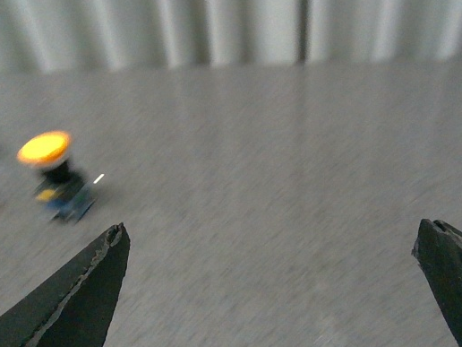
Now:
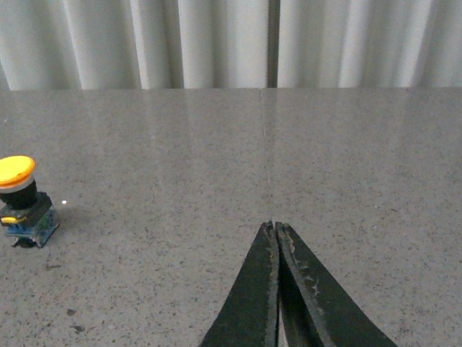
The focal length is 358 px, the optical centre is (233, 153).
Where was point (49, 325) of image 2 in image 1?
hidden
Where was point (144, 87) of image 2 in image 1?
[173, 64]
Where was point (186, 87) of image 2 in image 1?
[215, 63]
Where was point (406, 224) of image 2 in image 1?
[445, 200]
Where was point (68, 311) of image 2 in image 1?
hidden
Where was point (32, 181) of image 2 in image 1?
[67, 158]
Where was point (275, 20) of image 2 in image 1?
out of view
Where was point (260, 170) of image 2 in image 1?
[291, 146]
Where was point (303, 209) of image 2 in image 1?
[337, 184]
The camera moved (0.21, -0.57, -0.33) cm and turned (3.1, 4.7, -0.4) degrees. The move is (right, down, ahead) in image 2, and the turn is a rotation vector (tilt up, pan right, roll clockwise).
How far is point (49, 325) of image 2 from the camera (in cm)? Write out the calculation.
In image 1: hidden, so can't triangulate
Depth by eye ≈ 25.1 cm
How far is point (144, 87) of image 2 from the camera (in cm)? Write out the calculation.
In image 1: (173, 64)
Lens distortion: small
With the camera's turn undone = (173, 64) rotated by (-3.1, -4.7, 0.4) degrees = (144, 82)
Parallax in y = 82 − 87 = -5 px, too small to triangulate
Depth by eye ≈ 68.3 cm
